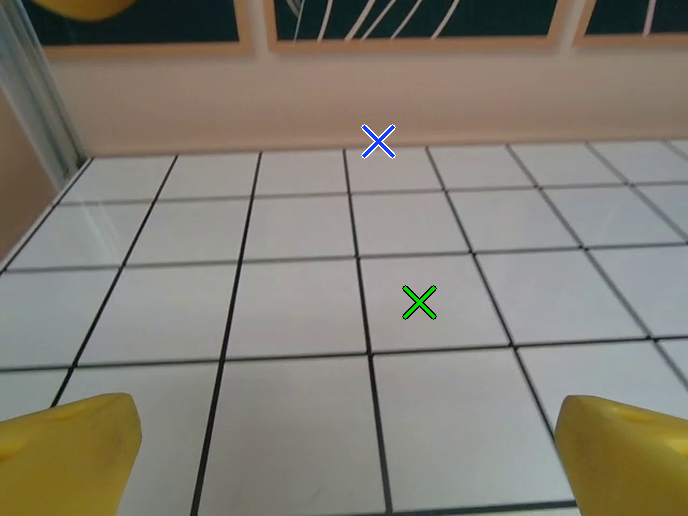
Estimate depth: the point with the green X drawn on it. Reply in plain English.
Estimated at 32.4 cm.
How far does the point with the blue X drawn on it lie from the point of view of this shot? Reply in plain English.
Looks like 54.8 cm.
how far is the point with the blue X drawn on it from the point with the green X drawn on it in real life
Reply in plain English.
It's about 29.1 cm.
